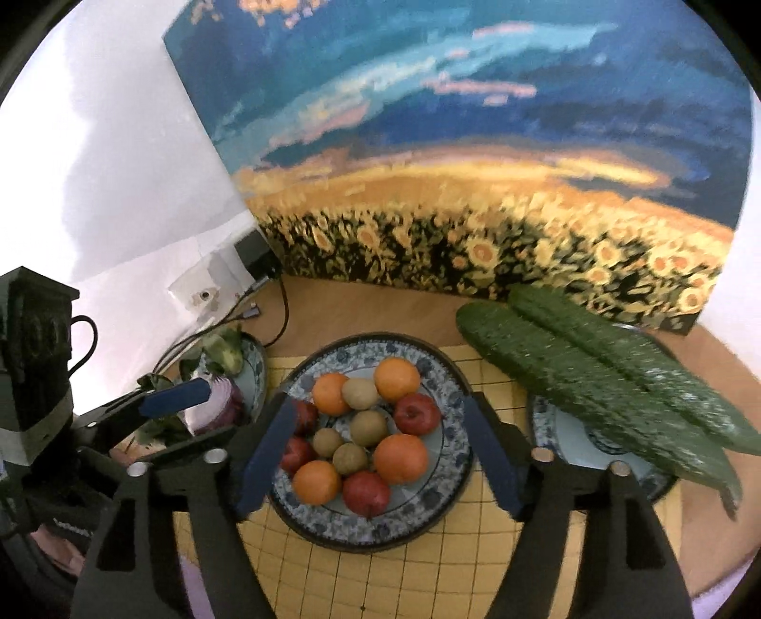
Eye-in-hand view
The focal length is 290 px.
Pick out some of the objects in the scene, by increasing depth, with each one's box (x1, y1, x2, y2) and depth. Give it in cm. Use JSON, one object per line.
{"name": "blue floral plate", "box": [527, 324, 676, 502], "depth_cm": 15.4}
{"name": "red apple", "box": [342, 470, 391, 519], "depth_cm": 15.9}
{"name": "blue floral plate", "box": [270, 333, 473, 552], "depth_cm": 16.4}
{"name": "orange fruit", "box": [373, 434, 429, 484], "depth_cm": 16.5}
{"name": "orange fruit", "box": [292, 460, 341, 505], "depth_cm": 17.2}
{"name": "red apple", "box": [393, 393, 441, 436], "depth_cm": 18.3}
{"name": "brown kiwi", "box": [332, 443, 369, 477], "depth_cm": 18.3}
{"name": "brown kiwi", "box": [350, 410, 389, 448], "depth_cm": 19.4}
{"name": "red apple", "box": [280, 436, 317, 477], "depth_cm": 19.4}
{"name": "orange fruit", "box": [373, 357, 420, 403], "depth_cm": 20.5}
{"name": "orange fruit", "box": [312, 373, 351, 417], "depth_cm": 21.5}
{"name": "red apple", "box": [294, 400, 319, 436], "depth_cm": 21.6}
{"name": "green vegetable", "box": [203, 328, 244, 377], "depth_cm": 28.5}
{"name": "black power adapter", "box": [234, 229, 283, 282], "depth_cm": 31.9}
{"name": "white wall socket", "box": [168, 251, 249, 318], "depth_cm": 36.0}

